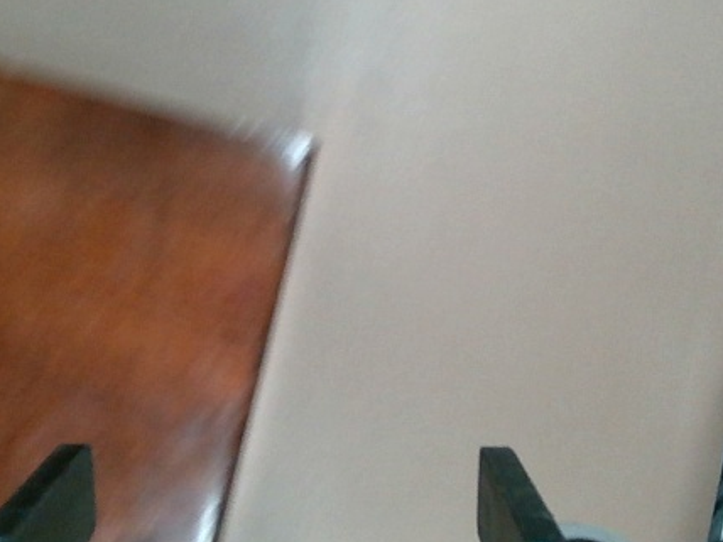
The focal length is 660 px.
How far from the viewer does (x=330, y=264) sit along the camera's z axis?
457mm

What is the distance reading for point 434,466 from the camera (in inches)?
18.43

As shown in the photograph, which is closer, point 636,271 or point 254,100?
point 254,100

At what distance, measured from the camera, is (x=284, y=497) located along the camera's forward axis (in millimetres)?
451

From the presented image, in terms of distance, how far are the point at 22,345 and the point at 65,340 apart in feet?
0.048

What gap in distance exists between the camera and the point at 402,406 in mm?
465

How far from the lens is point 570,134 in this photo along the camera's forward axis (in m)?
0.486

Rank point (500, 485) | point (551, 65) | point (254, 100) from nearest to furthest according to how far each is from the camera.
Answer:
1. point (500, 485)
2. point (254, 100)
3. point (551, 65)

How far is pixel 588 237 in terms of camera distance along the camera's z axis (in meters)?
0.488

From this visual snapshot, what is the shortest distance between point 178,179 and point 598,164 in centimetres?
35.5

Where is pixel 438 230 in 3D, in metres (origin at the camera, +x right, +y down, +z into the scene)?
(0.054, -0.029, 0.469)

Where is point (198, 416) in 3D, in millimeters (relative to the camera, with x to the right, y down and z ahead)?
(-59, 52, 235)

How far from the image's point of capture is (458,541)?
47.1 centimetres

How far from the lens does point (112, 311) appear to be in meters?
0.230

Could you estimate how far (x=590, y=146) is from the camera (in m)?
0.488

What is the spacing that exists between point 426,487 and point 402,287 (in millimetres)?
140

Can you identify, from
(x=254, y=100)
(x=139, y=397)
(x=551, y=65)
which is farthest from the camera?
(x=551, y=65)

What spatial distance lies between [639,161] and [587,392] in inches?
6.92

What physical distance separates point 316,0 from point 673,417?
400mm

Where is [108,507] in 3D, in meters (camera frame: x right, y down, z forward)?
(-0.089, 0.083, 0.230)

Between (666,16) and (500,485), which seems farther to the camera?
(666,16)

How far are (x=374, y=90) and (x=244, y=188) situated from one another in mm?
251
